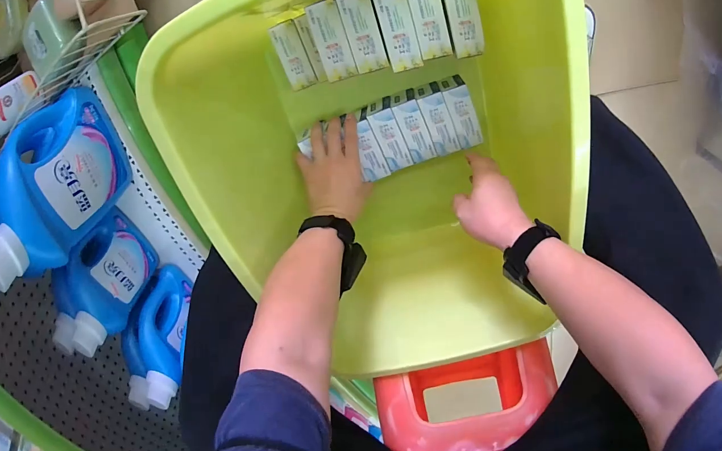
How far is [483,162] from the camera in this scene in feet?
1.296

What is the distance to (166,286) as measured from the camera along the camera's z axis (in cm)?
50.7

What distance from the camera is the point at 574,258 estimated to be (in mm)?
271

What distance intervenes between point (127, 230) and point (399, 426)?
0.515 meters

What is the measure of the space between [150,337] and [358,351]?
1.096 feet

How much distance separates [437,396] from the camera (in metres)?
1.342

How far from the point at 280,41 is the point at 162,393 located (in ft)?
1.760

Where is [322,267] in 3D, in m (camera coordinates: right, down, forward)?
(-0.041, 0.044, 0.367)

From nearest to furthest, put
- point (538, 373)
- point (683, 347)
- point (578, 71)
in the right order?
point (683, 347) → point (578, 71) → point (538, 373)

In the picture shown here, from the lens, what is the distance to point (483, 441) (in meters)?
0.401

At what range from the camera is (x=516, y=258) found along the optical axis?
0.321 m

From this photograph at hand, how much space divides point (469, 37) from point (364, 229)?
0.418 meters

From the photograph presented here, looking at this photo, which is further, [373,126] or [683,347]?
[373,126]

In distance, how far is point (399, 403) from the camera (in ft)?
1.545

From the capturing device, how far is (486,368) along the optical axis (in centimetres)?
69.5

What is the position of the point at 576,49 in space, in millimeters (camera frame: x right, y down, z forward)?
(160, -139, 207)

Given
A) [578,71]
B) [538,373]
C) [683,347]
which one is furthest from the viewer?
[538,373]

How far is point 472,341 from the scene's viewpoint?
1.484 ft

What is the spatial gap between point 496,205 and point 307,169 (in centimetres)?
26.2

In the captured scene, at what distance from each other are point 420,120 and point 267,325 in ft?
1.100

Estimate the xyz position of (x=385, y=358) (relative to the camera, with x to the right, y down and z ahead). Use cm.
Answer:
(3.0, 19.3, 48.3)

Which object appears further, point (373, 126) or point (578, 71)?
point (373, 126)
